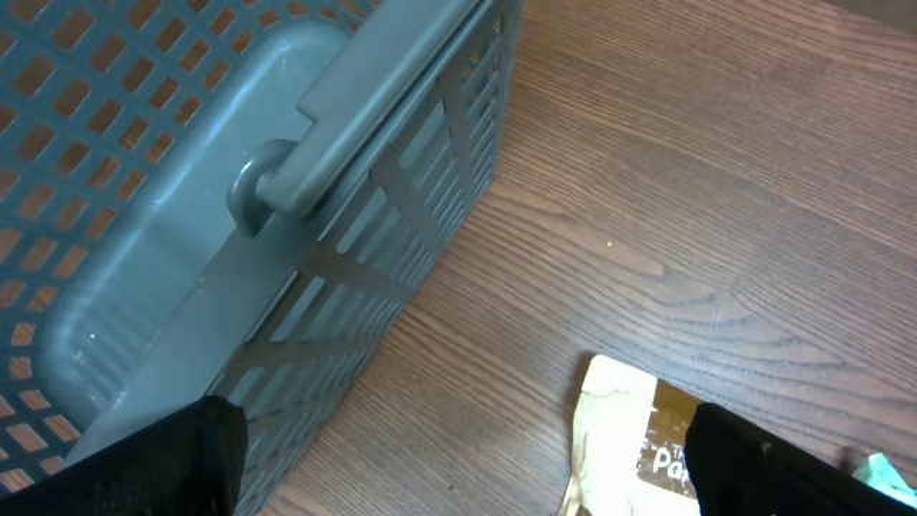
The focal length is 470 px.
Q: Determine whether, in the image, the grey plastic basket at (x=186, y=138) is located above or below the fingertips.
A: Above.
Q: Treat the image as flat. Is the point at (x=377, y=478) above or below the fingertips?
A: Below.
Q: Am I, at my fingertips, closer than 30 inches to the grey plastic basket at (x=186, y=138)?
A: Yes.
